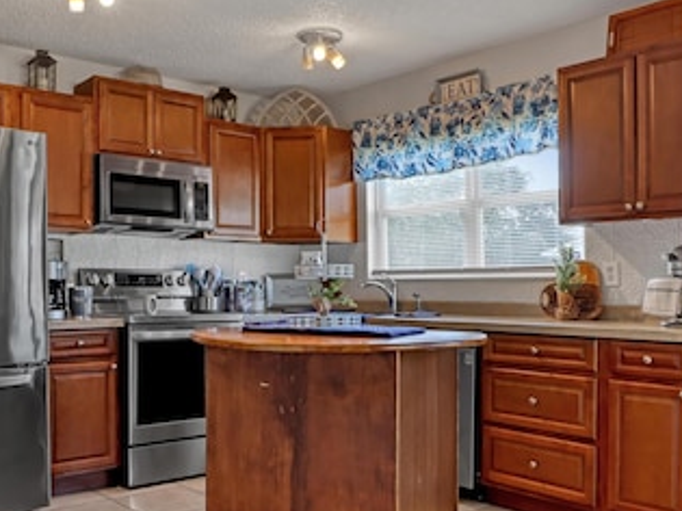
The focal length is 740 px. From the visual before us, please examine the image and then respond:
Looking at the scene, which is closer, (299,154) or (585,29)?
(585,29)

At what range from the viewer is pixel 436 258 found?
4.93 metres

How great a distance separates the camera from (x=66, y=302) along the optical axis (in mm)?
4197

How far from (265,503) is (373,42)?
2.87 metres

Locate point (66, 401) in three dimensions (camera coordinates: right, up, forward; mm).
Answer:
(-1449, -769, 3744)

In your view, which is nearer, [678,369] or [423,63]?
[678,369]

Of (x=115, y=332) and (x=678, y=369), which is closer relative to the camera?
(x=678, y=369)

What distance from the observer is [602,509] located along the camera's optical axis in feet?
11.0

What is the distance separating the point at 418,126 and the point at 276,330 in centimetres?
256

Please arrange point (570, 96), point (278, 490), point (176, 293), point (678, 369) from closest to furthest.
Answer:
1. point (278, 490)
2. point (678, 369)
3. point (570, 96)
4. point (176, 293)

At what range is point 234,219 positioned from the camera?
492cm

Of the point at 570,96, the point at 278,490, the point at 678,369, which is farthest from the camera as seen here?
the point at 570,96

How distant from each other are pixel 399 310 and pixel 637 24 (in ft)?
7.03

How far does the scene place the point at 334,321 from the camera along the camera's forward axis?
3.32 meters

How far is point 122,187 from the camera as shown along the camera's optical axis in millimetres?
4283

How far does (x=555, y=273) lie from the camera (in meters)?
4.19

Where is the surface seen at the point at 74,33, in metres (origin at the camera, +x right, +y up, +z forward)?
(-1.49, 1.24, 4.01)

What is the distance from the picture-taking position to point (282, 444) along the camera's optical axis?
2346 millimetres

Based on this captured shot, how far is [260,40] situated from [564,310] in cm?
222

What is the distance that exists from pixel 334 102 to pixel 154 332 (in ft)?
7.90

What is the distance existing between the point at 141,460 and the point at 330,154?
94.9 inches

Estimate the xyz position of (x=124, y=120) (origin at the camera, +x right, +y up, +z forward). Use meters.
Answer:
(-1.30, 0.81, 4.34)

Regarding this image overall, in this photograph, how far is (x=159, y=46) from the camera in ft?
14.1
